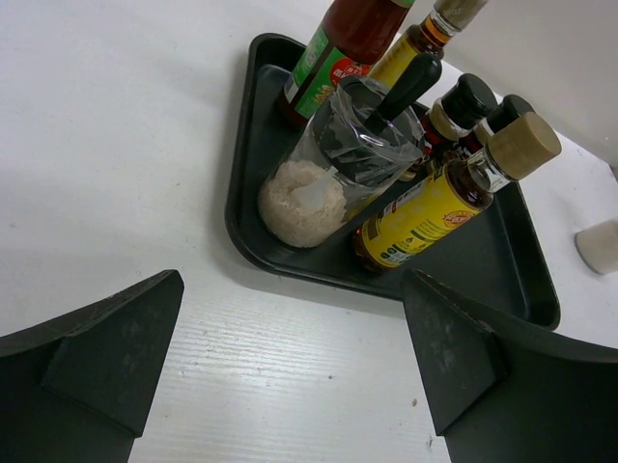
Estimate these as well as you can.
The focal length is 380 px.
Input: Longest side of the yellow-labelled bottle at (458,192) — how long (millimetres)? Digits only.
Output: 148
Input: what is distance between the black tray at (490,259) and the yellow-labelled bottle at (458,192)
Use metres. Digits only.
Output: 0.201
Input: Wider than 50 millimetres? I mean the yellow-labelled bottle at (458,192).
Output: no
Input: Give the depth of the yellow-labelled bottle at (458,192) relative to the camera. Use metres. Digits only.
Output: 0.221
